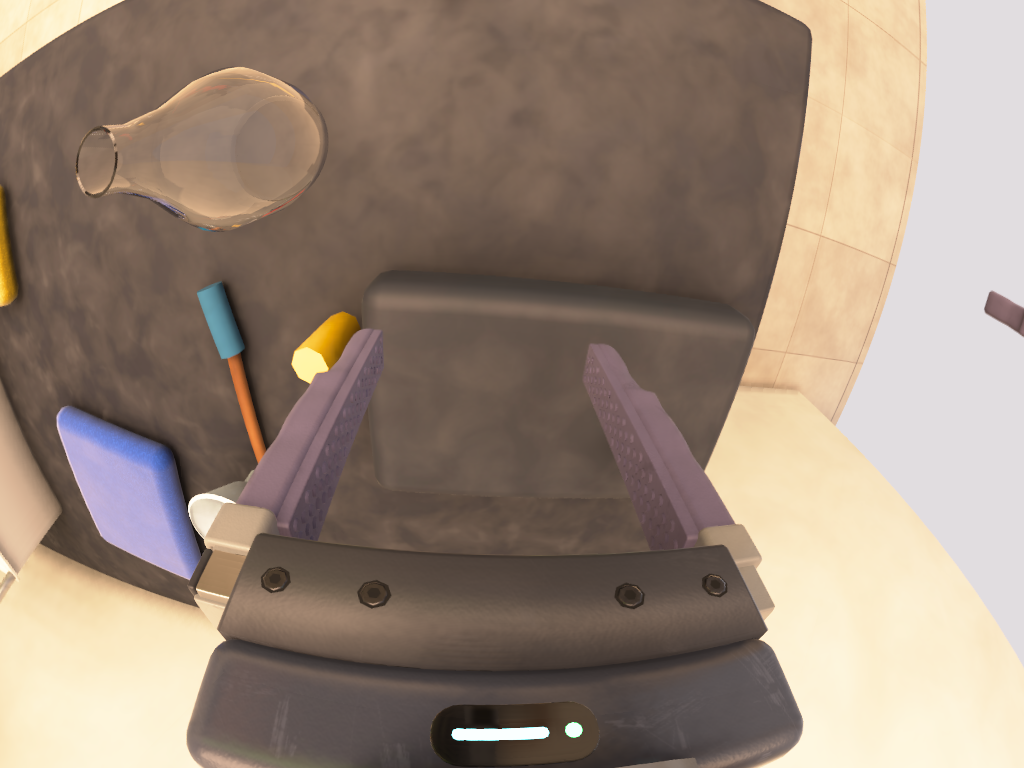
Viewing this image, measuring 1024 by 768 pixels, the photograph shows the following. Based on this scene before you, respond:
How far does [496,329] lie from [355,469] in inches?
7.73

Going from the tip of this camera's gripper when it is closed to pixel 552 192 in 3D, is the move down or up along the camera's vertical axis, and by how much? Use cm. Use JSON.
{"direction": "up", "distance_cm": 10.9}

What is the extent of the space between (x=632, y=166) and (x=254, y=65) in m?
0.260

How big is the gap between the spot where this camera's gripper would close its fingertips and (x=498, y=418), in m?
0.107

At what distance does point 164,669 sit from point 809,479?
1.442 m

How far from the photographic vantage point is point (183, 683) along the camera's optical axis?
0.371 metres

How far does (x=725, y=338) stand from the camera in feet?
0.822

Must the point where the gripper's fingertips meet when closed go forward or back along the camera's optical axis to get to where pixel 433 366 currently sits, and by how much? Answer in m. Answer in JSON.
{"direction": "forward", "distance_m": 0.081}

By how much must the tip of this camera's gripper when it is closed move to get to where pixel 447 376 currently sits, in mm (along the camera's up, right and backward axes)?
(-7, -28, -85)

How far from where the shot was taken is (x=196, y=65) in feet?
0.580

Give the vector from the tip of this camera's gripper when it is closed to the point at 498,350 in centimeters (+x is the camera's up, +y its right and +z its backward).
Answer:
(0.8, 0.3, -7.8)

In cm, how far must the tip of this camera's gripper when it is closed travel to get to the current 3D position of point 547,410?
11.0

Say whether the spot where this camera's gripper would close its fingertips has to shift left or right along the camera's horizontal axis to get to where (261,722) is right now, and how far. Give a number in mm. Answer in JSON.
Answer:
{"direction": "left", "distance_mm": 18}

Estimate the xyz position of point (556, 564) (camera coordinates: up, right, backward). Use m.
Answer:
(-0.028, 0.007, -0.061)

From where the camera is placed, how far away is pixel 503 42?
0.654 feet

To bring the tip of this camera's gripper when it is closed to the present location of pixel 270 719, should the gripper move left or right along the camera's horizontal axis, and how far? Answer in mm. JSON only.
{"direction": "left", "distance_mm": 17}

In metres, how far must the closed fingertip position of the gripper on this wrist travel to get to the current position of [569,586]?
0.119

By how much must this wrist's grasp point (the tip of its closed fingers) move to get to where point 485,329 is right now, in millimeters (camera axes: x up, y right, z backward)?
(19, -5, -72)

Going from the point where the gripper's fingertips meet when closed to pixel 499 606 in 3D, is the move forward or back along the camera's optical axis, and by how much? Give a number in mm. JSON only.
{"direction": "back", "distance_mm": 114}

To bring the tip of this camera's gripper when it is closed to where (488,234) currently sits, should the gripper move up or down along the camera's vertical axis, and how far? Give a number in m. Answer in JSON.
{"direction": "up", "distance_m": 0.084}
